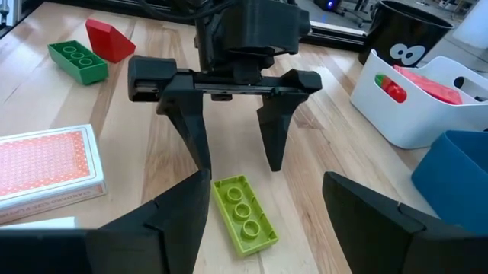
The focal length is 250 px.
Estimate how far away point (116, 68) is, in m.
0.321
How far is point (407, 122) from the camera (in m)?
0.315
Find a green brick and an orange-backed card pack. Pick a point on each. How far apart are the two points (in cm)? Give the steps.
Green brick: at (87, 68), depth ≈ 27.1 cm
Orange-backed card pack: at (51, 173), depth ≈ 17.8 cm
Gap in the image plane ≈ 10.8 cm
Depth gap = 27.1 − 17.8 = 9.3 cm
Straight-line distance = √(gap in the image plane² + depth gap²) = √(10.8² + 9.3²) = 14.3 cm
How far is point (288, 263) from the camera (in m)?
0.189
